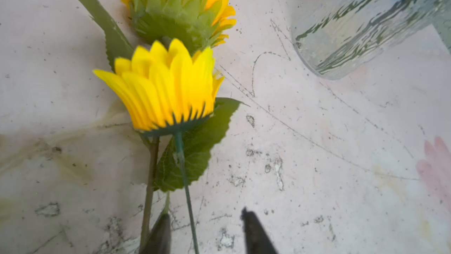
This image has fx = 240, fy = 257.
Does the sunflower at (165,84) lie closer than 10 cm to the tips of the claw? Answer yes or no. Yes.
